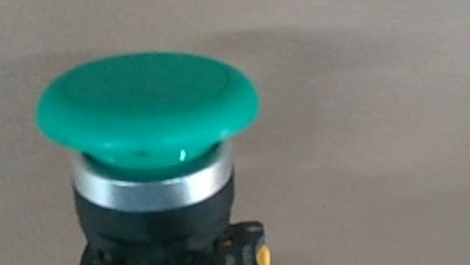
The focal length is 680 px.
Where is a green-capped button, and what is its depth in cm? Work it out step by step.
Location: (151, 111)
Edge pixels: (37, 122), (257, 106)
Size in pixels = √((257 - 37)² + (122 - 106)²) = 221 px
Real size ≈ 4.2 cm
Depth = focal length × real size / size in pixels = 680 × 4.2 / 221 = 12.9 cm
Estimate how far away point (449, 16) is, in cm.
16.9
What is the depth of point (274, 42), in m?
0.17
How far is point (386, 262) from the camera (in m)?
0.19
